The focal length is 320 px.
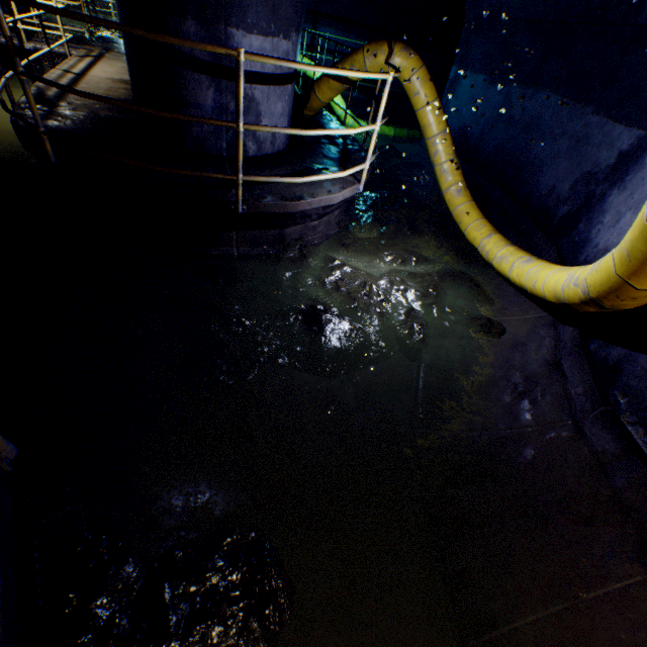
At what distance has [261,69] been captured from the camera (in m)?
3.85

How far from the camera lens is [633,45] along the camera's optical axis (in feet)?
13.9

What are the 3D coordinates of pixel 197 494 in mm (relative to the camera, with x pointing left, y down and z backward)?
(877, 1194, -2254)

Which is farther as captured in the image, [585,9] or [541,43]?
[541,43]

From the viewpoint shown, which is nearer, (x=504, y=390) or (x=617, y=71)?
(x=504, y=390)

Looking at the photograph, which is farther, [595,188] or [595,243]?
[595,188]

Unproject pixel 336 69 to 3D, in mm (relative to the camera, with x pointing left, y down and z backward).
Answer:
(-115, -2313, -2943)

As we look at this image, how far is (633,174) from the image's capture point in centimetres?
381

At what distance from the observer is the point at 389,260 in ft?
15.1

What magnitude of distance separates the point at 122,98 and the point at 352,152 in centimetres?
384

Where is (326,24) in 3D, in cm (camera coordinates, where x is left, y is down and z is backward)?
(-8, -943, -1021)

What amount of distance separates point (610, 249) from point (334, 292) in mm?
3170

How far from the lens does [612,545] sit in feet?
7.04

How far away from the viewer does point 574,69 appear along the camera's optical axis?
518cm

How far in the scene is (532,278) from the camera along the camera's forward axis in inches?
148

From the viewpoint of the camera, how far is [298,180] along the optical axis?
3439 mm

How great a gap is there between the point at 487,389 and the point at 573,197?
144 inches

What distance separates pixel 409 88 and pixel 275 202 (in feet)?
11.4

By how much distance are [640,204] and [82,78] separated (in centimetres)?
851

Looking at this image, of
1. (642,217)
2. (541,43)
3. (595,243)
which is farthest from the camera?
(541,43)

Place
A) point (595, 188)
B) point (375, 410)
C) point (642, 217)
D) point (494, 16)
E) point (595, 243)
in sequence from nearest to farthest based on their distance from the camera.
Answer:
point (642, 217) < point (375, 410) < point (595, 243) < point (595, 188) < point (494, 16)

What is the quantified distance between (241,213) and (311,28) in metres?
10.5

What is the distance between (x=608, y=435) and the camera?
2518 mm
